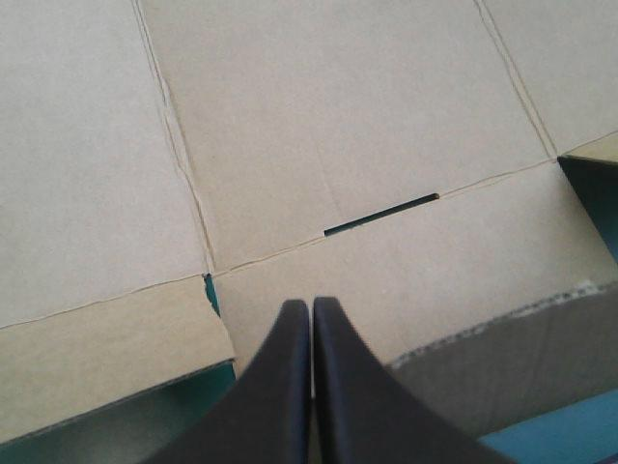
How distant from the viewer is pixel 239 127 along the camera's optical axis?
0.784ft

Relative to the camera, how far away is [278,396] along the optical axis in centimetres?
7.5

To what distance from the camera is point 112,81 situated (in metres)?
0.252

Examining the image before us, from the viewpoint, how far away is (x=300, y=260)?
0.217 meters

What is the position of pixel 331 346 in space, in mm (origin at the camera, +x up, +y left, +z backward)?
(-26, -5, -91)

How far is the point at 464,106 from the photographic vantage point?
0.232 metres

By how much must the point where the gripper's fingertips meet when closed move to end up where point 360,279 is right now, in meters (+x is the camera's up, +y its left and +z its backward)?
(-0.001, -0.023, -0.093)

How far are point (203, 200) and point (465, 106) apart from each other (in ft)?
0.441

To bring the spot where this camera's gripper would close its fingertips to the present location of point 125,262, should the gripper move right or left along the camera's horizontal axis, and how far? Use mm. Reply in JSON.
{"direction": "left", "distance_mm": 86}

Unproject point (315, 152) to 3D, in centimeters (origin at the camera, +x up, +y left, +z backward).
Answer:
(2.7, -0.5, -23.2)

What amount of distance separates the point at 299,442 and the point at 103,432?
0.179m

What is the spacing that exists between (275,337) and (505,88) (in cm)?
19.1

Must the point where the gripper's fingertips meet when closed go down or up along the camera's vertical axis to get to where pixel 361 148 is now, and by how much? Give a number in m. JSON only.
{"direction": "up", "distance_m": 0.060}

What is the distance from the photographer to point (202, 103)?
0.244 meters

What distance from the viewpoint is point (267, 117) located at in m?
0.239

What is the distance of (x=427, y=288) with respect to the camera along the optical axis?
0.209m

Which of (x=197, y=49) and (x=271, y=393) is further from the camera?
(x=197, y=49)

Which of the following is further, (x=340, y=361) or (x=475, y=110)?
(x=475, y=110)

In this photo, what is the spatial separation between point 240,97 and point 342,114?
5.3 centimetres

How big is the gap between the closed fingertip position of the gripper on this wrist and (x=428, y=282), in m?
0.104

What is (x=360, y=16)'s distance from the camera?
0.250 meters

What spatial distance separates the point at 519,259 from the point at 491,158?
0.158ft

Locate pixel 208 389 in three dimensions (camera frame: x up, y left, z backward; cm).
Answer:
(-7.8, 4.2, -20.6)

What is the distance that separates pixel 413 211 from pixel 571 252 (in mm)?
68
